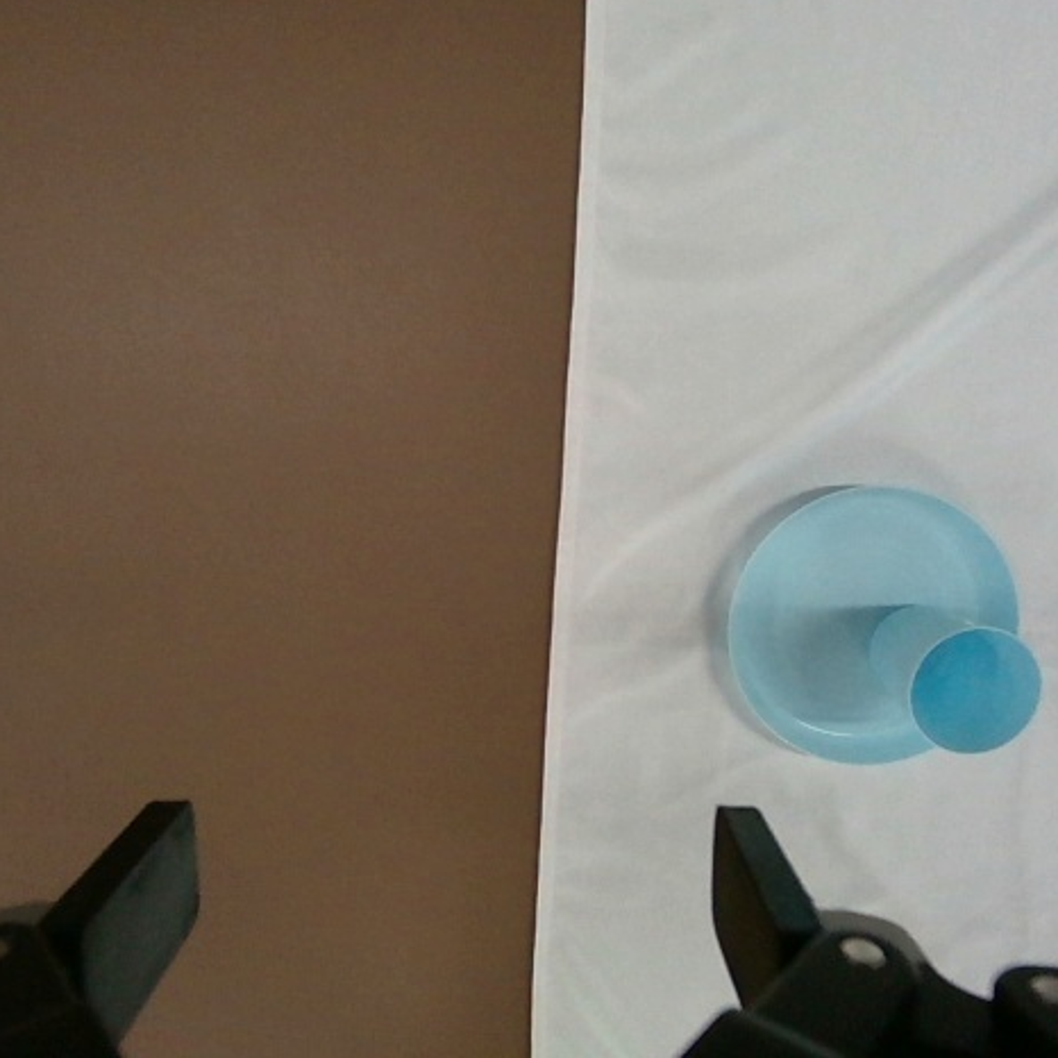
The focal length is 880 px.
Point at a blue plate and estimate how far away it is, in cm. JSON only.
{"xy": [818, 630], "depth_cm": 57.3}
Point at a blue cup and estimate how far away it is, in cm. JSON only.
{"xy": [975, 686], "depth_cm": 51.6}
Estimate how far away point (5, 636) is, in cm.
59.4
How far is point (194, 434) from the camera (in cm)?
57.0
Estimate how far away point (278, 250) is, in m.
0.551
